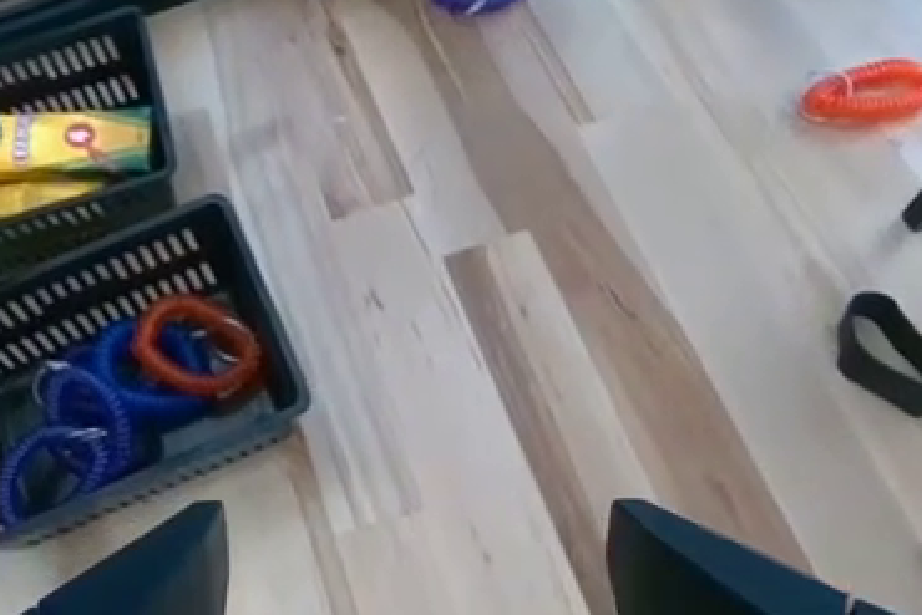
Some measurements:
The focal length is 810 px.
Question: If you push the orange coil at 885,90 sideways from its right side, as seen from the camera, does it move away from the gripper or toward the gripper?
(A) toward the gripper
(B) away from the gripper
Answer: (A) toward the gripper

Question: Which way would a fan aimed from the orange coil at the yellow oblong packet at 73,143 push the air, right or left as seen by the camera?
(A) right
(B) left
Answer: (B) left

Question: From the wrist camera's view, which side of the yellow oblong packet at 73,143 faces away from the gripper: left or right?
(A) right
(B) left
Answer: (B) left

